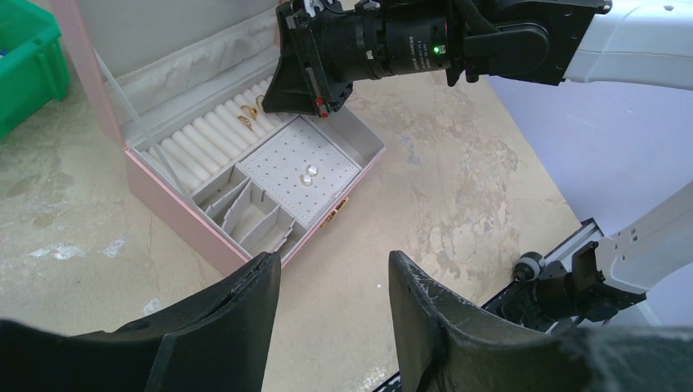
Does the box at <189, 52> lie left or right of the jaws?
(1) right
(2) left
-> 2
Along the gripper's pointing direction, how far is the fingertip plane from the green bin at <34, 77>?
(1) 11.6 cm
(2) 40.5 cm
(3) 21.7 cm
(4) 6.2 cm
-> 3
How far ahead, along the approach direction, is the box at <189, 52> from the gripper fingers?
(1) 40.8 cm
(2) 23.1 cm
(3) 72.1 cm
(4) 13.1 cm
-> 2
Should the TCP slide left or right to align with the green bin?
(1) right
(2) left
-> 2
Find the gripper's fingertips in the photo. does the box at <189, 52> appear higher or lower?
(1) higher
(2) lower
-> 1
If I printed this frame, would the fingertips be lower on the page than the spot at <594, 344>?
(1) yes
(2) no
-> 2
